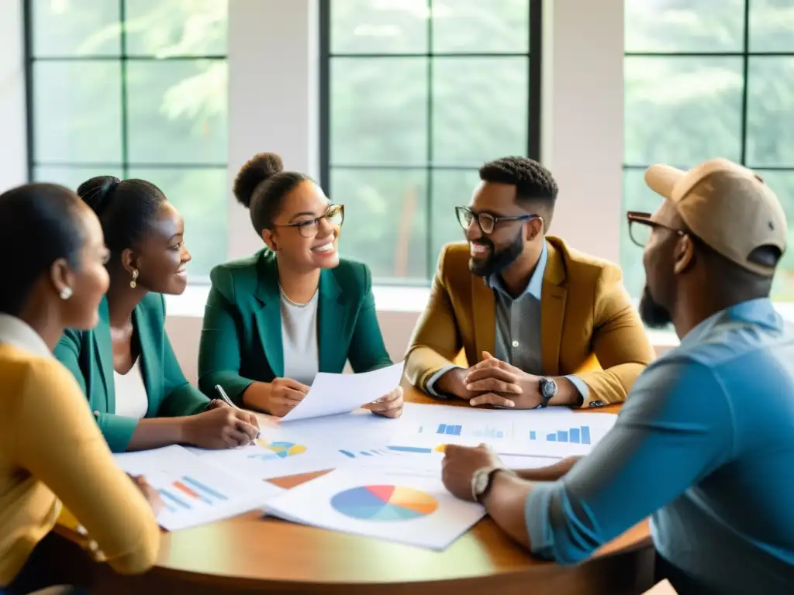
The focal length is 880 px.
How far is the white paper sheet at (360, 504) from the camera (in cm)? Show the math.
Opposite edges: (287, 490), (474, 525)
Real span: about 30.9 cm
Span in pixels = sqrt((474 - 287)^2 + (525 - 490)^2) = 190 px
Distance = focal length * real span / span in pixels = 880 * 30.9 / 190 = 143.1 cm
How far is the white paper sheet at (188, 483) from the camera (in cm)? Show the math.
Opposite edges: (114, 455), (281, 490)
Real span: about 29.5 cm
Span in pixels = sqrt((281 - 114)^2 + (490 - 455)^2) = 171 px
Distance = focal length * real span / span in pixels = 880 * 29.5 / 171 = 151.8 cm
